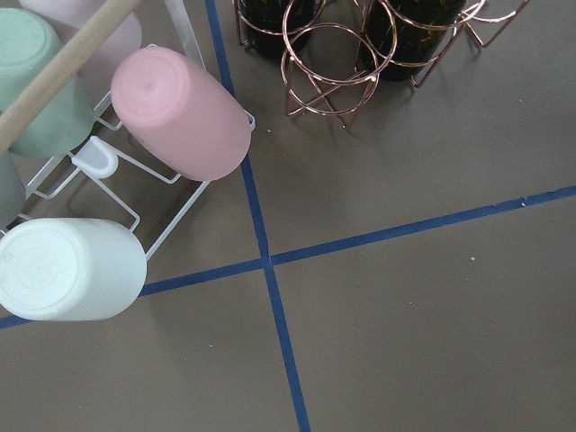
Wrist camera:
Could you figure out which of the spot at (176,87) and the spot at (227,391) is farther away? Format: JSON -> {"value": "spot at (227,391)"}
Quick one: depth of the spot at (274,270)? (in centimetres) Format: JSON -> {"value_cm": 40.2}
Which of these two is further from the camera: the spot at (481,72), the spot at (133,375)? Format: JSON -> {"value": "spot at (481,72)"}
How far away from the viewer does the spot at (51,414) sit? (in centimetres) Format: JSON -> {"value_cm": 37.4}
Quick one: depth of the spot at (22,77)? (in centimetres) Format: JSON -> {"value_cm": 25.9}
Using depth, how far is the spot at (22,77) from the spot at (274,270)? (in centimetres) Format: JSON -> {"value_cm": 25.0}
